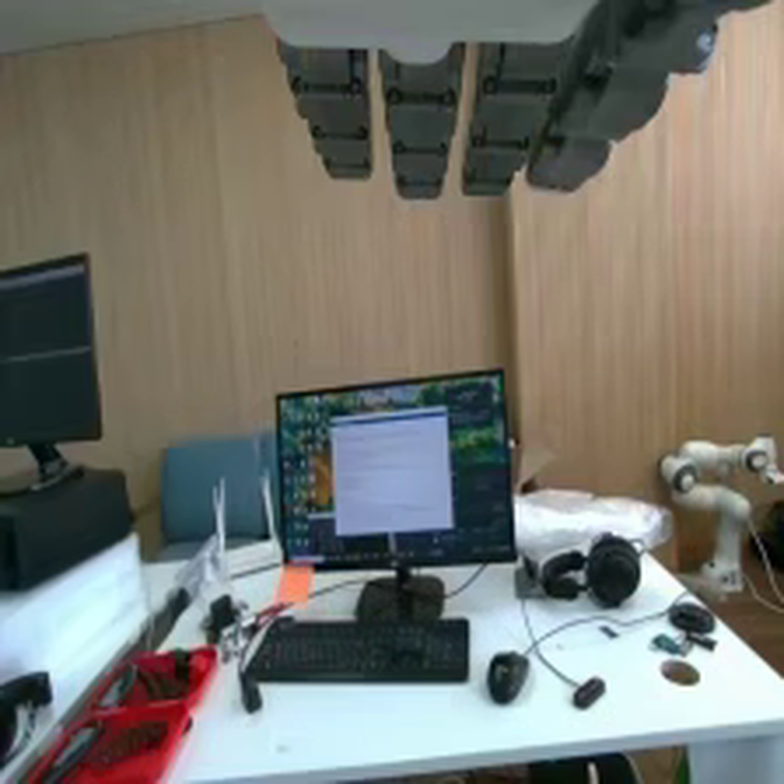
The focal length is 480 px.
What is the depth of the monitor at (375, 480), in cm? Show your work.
True size ~ 53.0 cm
Edge pixels: (281, 488), (508, 470)
Size in pixels = sqrt((508 - 281)**2 + (488 - 470)**2) = 228 px
Distance = focal length * true size / size in pixels = 480 * 53.0 / 228 = 111.6 cm
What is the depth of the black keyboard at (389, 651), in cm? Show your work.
True size ~ 43.7 cm
Edge pixels: (257, 651), (467, 651)
Size in pixels = 467 - 257 = 210 px
Distance = focal length * true size / size in pixels = 480 * 43.7 / 210 = 99.9 cm
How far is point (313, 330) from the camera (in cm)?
287.0
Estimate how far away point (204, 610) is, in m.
1.183
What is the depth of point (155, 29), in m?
2.793
